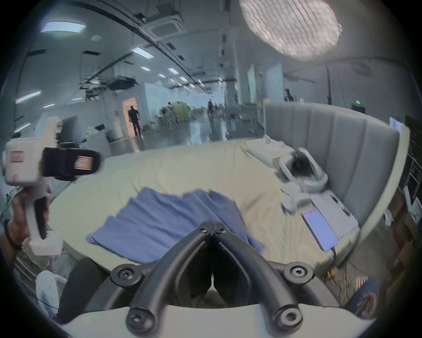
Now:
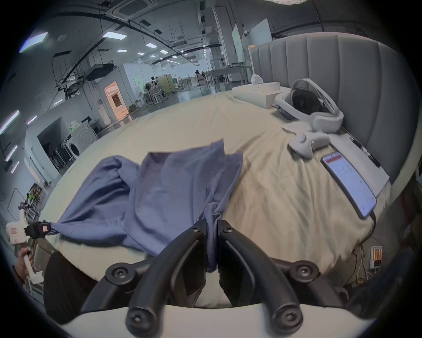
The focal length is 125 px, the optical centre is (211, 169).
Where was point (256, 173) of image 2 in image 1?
[260, 221]
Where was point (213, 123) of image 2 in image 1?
[231, 177]
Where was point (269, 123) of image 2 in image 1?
[272, 183]
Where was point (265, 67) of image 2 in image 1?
[275, 123]
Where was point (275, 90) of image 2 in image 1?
[280, 150]
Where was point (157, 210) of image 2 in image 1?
hidden
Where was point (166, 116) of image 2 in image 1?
[189, 157]
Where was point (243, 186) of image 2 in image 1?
[252, 229]
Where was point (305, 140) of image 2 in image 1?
[293, 201]
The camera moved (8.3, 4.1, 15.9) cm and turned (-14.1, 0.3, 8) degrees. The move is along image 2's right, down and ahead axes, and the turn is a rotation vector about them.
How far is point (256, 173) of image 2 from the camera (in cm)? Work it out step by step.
Same point in image 1: (260, 221)
Lens distortion: too large to triangulate
Estimated depth ≈ 22.2 cm
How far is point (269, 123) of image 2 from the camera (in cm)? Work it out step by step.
Same point in image 1: (272, 183)
Lens distortion: too large to triangulate
Estimated depth ≈ 35.1 cm
